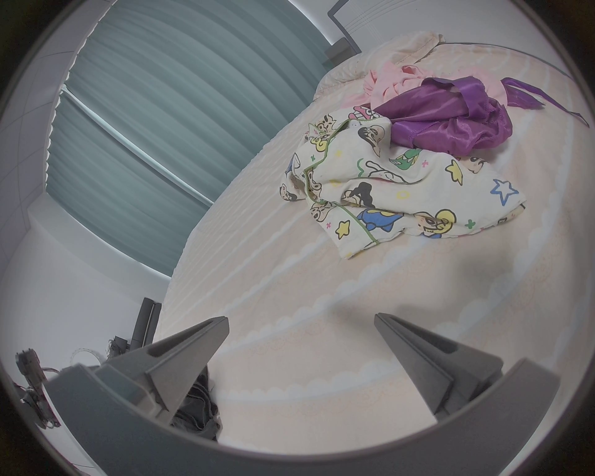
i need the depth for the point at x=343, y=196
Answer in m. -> 0.18 m
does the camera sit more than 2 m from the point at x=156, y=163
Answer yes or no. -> No
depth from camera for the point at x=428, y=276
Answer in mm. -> 105 mm
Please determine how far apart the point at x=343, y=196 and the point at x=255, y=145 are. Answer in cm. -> 142 cm
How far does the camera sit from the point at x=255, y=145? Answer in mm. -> 1285 mm
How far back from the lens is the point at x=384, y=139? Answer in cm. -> 17 cm
